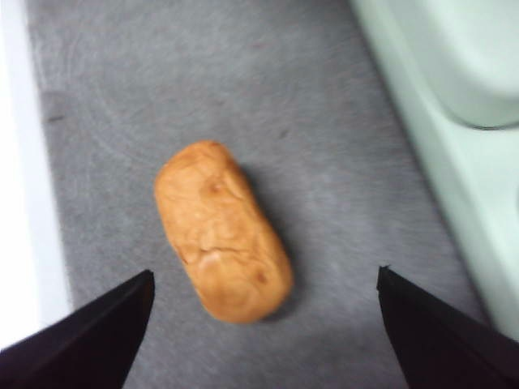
the cracked orange-brown potato width (real): 4 centimetres
the cracked orange-brown potato distance from lens: 17 centimetres
the cracked orange-brown potato max extent: 9 centimetres
